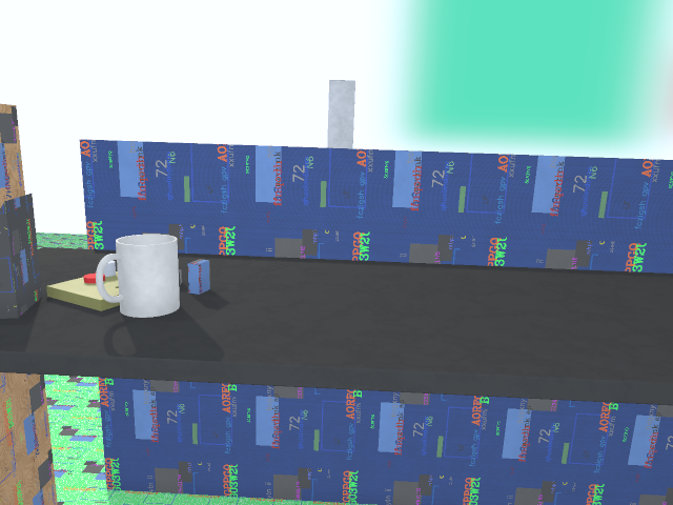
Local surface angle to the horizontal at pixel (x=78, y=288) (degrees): 2
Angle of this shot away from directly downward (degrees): 77
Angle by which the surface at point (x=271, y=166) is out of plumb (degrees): 0
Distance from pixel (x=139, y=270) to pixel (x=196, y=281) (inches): 5.6
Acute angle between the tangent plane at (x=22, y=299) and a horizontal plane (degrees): 90
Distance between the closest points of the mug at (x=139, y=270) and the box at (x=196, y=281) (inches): 1.8
